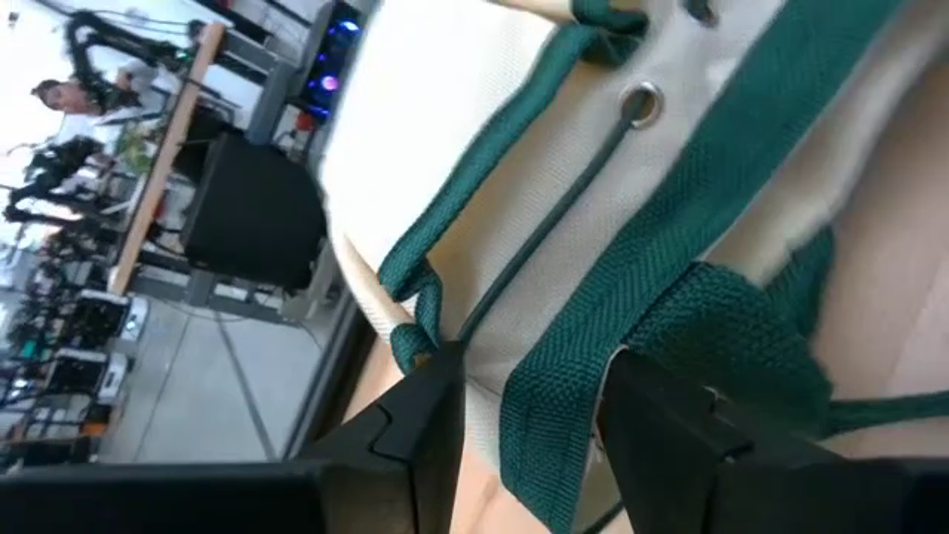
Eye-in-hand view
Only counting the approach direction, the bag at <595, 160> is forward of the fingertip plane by 2.6cm.
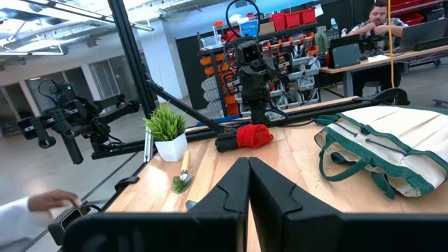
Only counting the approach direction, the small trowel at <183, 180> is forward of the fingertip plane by 33.5cm.
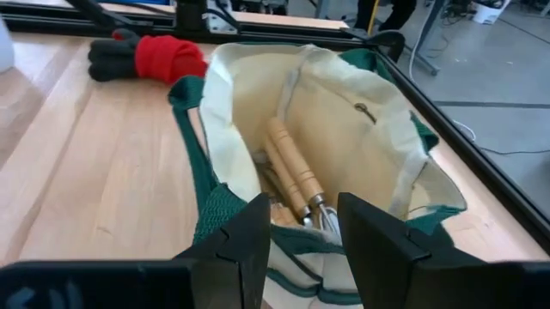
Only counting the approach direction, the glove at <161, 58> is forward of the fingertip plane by 29.6cm.
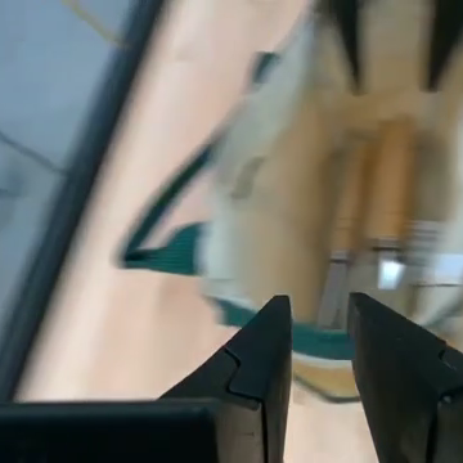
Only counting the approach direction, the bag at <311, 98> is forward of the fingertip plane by 15.5cm.
